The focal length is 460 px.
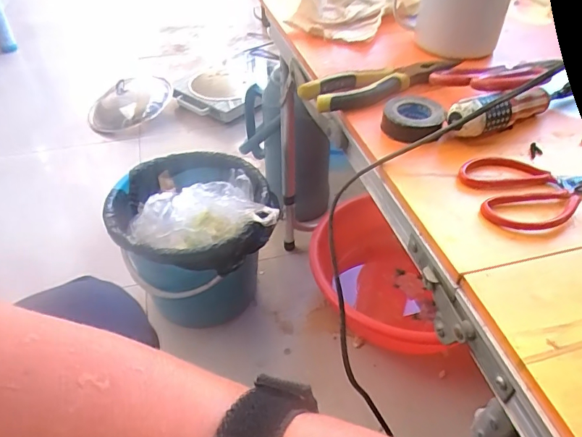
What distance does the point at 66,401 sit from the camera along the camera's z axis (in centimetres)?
15.3

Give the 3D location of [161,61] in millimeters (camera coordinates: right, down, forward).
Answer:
(-530, -642, 1883)

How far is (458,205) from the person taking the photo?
341mm

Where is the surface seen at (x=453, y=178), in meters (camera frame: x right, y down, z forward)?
(0.128, -0.032, 0.360)

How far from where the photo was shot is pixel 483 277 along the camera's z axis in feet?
0.950

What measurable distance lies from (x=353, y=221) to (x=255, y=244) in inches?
11.56

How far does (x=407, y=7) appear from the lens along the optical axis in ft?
1.964

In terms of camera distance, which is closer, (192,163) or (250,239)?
(250,239)

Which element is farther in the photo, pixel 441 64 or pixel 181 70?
pixel 181 70

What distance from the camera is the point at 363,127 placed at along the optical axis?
1.451 feet

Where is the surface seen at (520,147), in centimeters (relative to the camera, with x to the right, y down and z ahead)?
(19.4, -6.0, 39.0)

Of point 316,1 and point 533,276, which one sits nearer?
point 533,276

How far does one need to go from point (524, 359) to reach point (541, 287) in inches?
2.16

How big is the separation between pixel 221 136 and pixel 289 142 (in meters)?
0.561

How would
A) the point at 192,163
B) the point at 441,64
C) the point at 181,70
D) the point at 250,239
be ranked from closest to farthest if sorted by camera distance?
the point at 441,64 < the point at 250,239 < the point at 192,163 < the point at 181,70

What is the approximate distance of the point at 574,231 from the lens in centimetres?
31.9

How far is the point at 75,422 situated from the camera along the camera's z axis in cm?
15.0

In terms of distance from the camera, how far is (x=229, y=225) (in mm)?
803

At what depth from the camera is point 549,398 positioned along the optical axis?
0.781 ft

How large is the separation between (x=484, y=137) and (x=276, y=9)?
47.6 centimetres

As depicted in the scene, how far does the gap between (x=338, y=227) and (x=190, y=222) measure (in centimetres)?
34.2

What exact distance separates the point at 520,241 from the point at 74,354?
277mm

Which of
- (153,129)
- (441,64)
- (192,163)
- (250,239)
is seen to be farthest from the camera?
(153,129)
